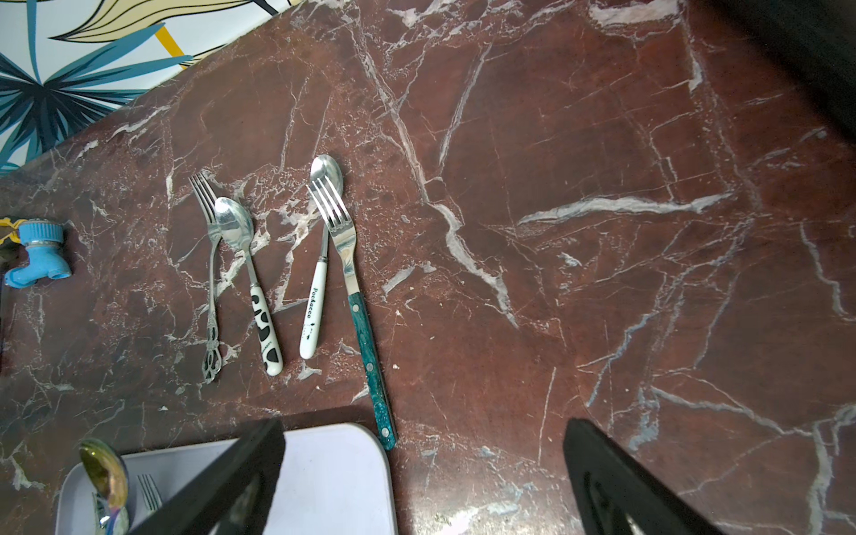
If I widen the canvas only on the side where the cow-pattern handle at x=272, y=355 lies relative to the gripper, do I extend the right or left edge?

Left

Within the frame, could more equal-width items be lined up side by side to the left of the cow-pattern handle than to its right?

No

